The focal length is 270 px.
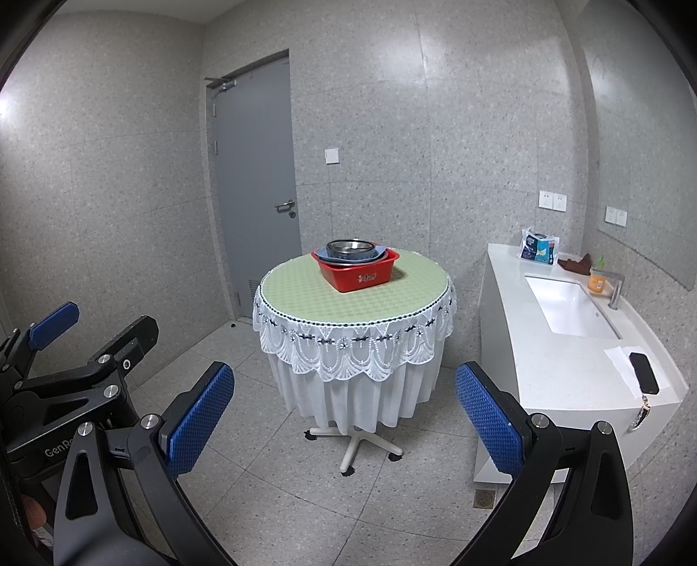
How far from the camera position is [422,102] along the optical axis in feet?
3.653

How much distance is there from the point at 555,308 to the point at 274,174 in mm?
1772

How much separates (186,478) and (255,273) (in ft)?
5.166

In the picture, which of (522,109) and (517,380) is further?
(522,109)

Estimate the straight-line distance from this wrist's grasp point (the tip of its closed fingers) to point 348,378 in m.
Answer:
0.511

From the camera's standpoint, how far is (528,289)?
2.776 ft

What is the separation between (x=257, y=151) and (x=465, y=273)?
1553mm

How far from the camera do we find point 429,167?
1.257 m

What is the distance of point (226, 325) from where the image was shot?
2324mm

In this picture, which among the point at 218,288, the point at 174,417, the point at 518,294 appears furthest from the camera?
the point at 218,288

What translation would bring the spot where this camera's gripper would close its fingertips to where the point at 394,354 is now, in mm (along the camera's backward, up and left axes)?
(-465, -119, -114)

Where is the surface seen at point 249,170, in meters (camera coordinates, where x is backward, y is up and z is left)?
(-1.693, 0.826, 0.675)

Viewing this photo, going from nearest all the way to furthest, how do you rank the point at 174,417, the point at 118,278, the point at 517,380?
the point at 174,417
the point at 517,380
the point at 118,278

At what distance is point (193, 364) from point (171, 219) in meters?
1.136

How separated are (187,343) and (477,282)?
222.1 cm

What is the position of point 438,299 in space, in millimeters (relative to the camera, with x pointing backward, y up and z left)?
(-679, -34, -249)

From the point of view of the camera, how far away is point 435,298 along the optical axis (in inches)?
26.82

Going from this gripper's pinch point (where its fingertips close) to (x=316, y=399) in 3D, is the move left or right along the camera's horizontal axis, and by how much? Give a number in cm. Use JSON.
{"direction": "left", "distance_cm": 7.8}

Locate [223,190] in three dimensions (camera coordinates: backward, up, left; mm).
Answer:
(-1865, 751, 951)

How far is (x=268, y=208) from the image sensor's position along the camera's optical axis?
5.777 feet

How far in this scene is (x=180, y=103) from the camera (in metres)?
1.418

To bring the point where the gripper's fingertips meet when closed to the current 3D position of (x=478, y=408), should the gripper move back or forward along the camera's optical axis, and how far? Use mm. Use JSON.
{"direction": "back", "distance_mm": 30}

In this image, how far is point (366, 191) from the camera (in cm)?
144.7

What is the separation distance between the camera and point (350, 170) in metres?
1.427

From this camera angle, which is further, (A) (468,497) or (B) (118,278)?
(B) (118,278)

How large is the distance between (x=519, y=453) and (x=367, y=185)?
150.2 centimetres

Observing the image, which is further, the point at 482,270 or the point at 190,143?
the point at 190,143
